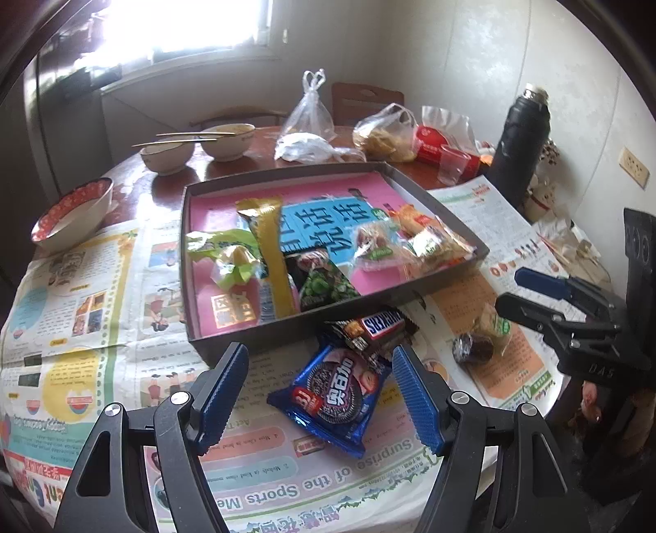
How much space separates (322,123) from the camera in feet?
1.553

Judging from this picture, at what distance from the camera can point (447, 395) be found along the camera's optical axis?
0.075m

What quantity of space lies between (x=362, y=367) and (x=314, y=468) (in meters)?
0.076

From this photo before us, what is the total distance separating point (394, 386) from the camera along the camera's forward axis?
0.173 meters

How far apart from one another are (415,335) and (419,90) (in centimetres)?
131.7

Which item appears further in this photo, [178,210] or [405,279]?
[178,210]

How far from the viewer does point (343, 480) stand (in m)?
0.123

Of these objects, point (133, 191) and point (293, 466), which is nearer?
point (293, 466)

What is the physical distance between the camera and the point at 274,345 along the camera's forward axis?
18.1cm

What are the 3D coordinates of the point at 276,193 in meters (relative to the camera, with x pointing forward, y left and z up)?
(0.319, 0.062, 0.116)

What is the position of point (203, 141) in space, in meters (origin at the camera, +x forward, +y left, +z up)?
(0.344, 0.200, 0.233)

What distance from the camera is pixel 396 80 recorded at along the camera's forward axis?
103.6 cm

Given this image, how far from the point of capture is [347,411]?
138 millimetres

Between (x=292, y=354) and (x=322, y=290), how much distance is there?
5.3cm

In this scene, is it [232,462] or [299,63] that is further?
[299,63]

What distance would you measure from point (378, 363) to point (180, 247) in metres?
0.186

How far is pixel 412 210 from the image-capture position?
0.284 metres
